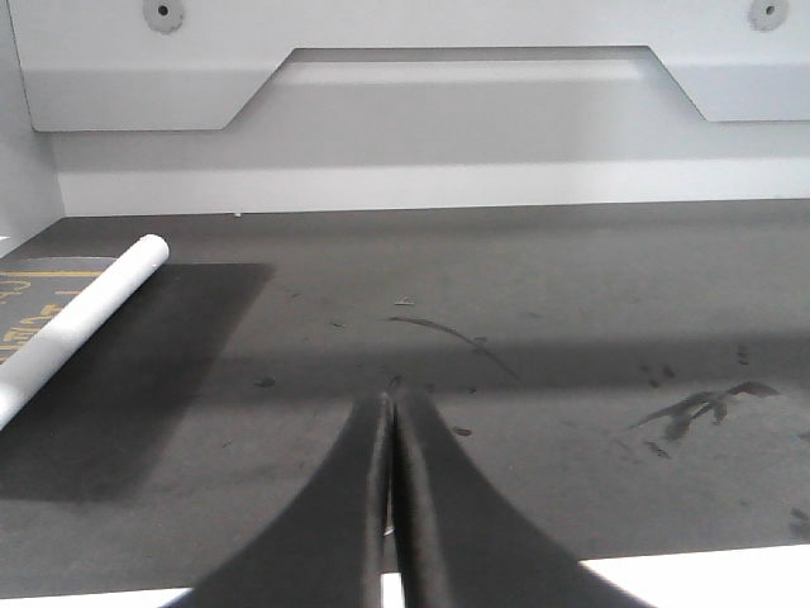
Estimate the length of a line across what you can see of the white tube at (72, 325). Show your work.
True size ≈ 3.2 cm
Opposite edges: (59, 313), (87, 339)
Apparent size = √((87 - 59)² + (339 - 313)²) = 38 px
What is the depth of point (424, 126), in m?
0.946
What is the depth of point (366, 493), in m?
0.080
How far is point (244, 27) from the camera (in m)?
0.862
